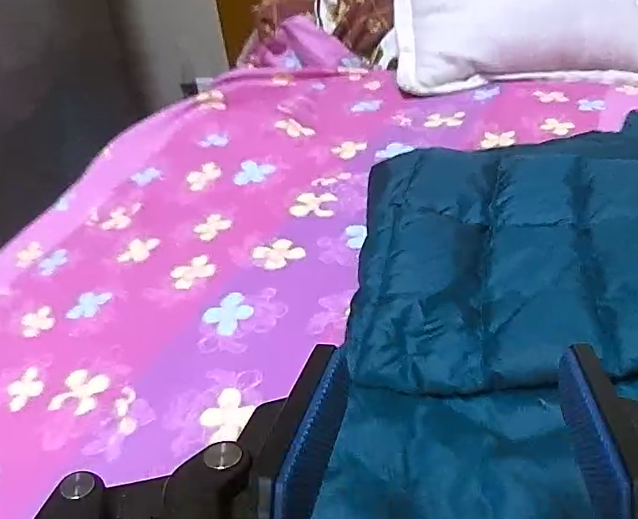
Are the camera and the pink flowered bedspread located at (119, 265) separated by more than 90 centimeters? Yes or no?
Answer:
No.
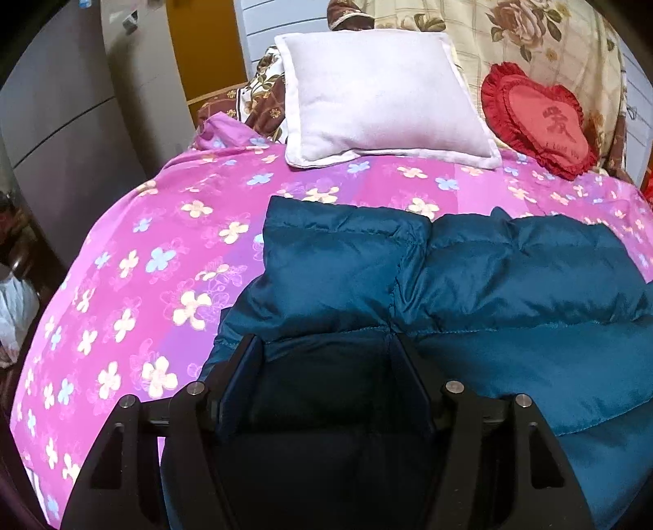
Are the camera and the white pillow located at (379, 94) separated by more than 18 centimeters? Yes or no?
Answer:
Yes.
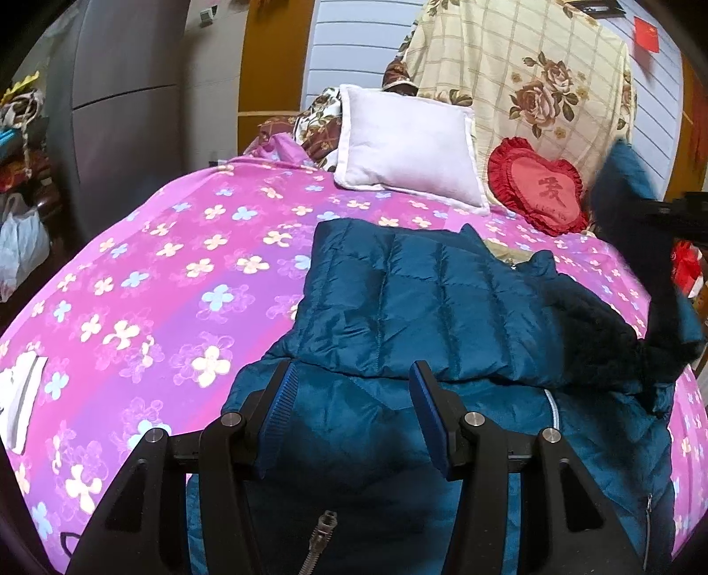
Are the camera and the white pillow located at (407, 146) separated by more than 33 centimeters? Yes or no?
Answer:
Yes.
